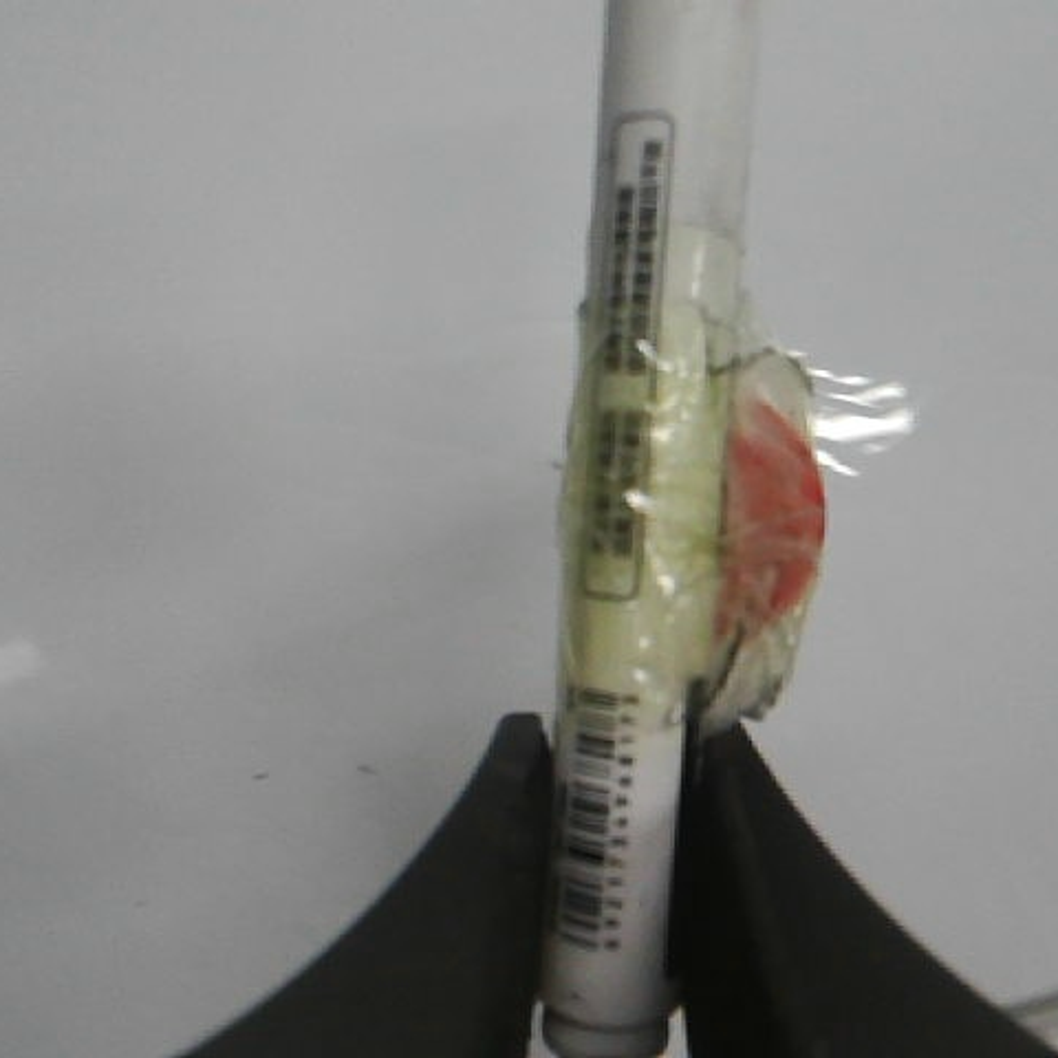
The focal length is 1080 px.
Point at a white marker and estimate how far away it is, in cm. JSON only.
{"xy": [644, 490], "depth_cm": 9.8}
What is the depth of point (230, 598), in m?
0.201
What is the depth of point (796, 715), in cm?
21.5
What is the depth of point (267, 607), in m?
0.202
